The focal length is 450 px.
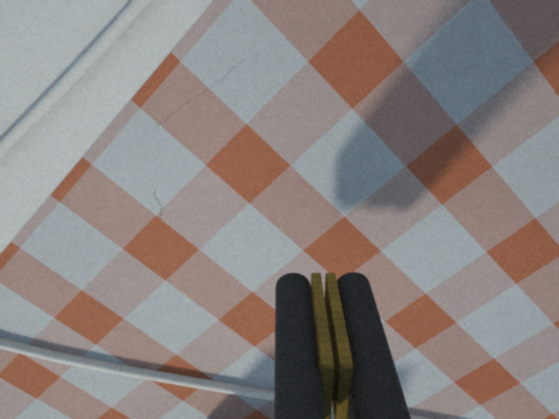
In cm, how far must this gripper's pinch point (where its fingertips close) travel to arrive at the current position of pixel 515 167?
6.3

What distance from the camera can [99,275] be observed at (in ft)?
0.452

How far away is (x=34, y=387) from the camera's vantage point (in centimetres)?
16.1

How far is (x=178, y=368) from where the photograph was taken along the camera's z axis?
155mm

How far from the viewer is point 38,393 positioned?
16.2 cm

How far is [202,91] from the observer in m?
0.111

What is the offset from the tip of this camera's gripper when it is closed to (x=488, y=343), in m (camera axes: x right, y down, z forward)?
(0.058, 0.021, 0.035)

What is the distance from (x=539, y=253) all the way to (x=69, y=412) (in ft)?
0.558

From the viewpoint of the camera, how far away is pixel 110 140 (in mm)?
118

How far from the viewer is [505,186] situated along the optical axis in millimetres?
122

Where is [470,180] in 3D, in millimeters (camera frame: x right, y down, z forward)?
(52, -8, 121)

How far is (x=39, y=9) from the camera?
104mm

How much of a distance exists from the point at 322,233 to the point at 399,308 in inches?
1.46

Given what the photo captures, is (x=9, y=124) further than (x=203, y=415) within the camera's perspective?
No

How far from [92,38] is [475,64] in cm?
9.1

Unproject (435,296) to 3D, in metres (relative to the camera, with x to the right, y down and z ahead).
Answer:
(0.048, 0.027, 0.139)

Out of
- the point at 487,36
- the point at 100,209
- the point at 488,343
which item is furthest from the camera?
the point at 488,343

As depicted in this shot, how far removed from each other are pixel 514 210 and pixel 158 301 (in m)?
0.109

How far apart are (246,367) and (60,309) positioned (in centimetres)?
6.4

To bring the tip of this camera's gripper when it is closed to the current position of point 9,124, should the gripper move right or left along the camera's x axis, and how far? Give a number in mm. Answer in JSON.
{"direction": "left", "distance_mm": 81}

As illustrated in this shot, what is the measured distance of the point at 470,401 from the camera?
0.160 m

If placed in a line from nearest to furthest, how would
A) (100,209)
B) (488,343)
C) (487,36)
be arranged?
(487,36)
(100,209)
(488,343)

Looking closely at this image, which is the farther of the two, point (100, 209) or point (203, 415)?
point (203, 415)

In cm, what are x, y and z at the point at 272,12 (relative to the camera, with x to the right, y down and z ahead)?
(-0.2, -4.5, 10.3)

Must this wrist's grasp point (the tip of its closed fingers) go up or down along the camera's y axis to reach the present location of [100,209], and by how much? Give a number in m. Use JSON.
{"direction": "up", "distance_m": 0.024}
